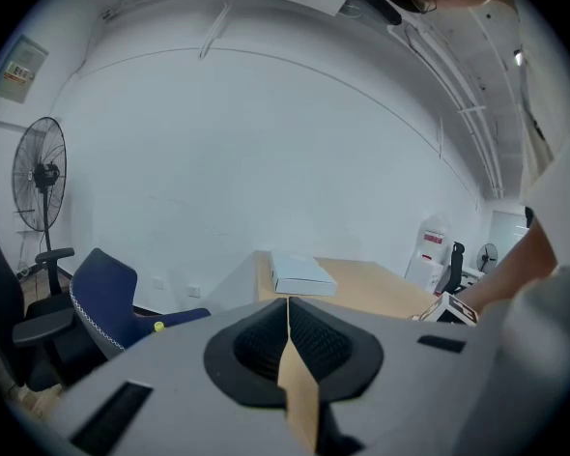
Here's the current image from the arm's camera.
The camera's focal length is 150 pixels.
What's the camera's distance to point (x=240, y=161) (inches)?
30.6 inches
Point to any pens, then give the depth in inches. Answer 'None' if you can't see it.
None
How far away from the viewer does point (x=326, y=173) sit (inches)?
35.2 inches
